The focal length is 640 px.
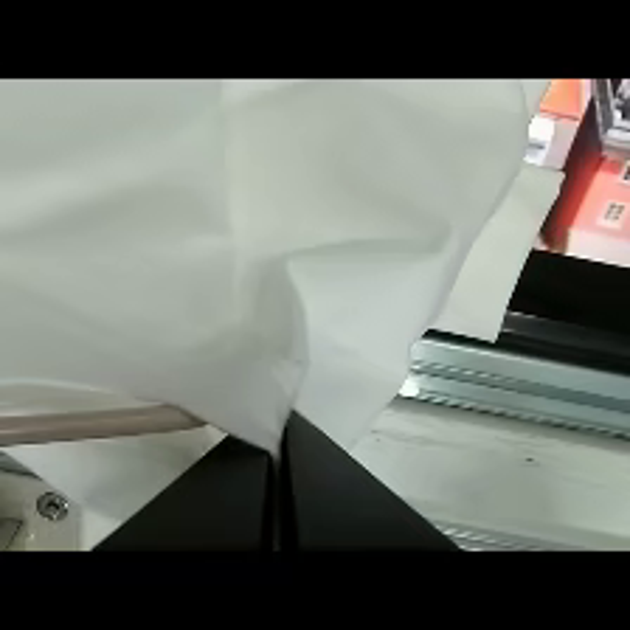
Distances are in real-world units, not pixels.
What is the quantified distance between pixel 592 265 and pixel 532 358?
62mm

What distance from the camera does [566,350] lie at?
373 millimetres

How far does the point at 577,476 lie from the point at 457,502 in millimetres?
75

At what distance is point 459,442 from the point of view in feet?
1.322

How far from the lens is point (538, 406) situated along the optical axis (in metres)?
0.390

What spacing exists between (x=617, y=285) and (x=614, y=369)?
0.176 ft

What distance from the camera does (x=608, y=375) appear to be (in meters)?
0.377

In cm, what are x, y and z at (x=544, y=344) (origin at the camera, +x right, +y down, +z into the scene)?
(15.7, -0.3, 37.3)

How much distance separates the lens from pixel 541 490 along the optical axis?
0.410 meters

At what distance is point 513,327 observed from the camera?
37.1 centimetres

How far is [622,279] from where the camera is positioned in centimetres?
34.9

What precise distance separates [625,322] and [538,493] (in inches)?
4.79

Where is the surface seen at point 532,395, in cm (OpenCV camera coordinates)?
(15.6, 2.8, 38.7)

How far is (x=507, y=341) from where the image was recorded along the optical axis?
37.5 centimetres

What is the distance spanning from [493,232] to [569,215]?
0.037 meters

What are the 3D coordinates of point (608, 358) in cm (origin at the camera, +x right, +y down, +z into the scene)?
(19.3, 0.5, 37.2)

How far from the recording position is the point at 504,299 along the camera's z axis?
0.344 metres

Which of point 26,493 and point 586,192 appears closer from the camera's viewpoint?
point 586,192

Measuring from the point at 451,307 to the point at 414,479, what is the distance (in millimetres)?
124
